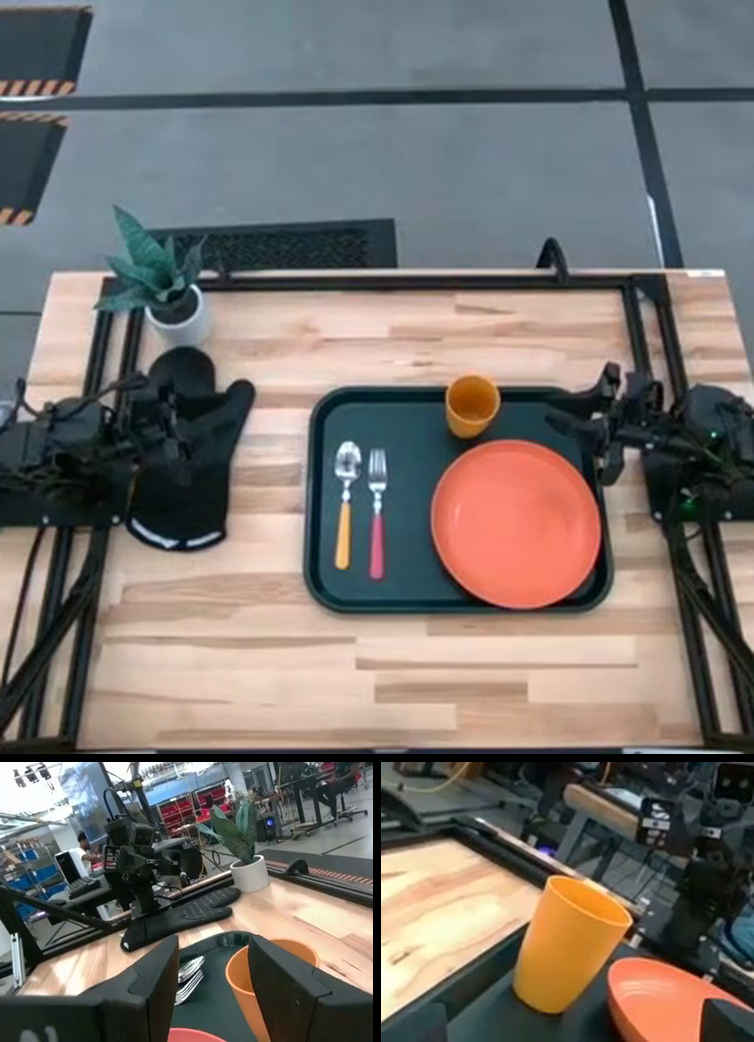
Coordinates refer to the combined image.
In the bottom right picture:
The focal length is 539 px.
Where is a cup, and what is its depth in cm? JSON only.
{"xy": [567, 943], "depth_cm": 42.9}
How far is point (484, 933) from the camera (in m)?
0.55
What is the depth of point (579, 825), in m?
2.12
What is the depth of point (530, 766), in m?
4.19
